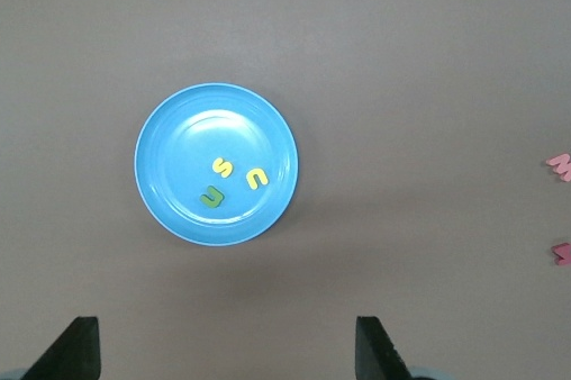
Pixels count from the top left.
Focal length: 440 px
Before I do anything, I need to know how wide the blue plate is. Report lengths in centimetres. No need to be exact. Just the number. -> 20
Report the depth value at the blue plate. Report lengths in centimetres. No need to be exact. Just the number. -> 54
